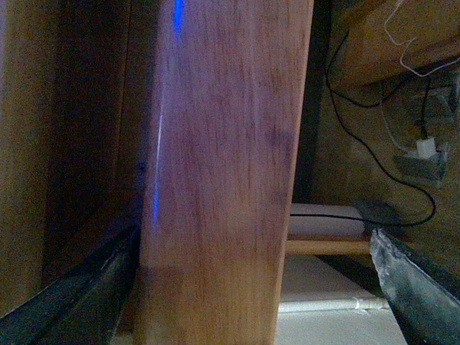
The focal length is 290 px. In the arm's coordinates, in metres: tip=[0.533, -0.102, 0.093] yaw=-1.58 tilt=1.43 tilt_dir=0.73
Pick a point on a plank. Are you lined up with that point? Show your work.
Plank: pixel (222, 180)
Where the gripper would land, going straight down: (254, 237)
Gap right in the image ≈ 0.022 m (measured in the arm's xy plane; from this camera angle, the point appears left of the landing spot)
Gap up in the image ≈ 0.013 m
Image right, in the arm's axes = (cos(yaw), sin(yaw)) = (cos(-1.58), sin(-1.58)) = (-0.009, -1.000)
Image up, in the arm's axes = (-sin(yaw), cos(yaw)) = (1.000, -0.009)
Move = gap right × image right + gap up × image up = 0.022 × (-0.009, -1.000) + 0.013 × (1.000, -0.009) = (0.013, -0.022) m
Target = tip + move = (0.533, -0.102) + (0.013, -0.022) = (0.546, -0.124) m
Distance to move = √(0.013² + (-0.022)²) = 0.026 m
Lined up (within 0.02 m)? 0.026 ≥ 0.02, so no
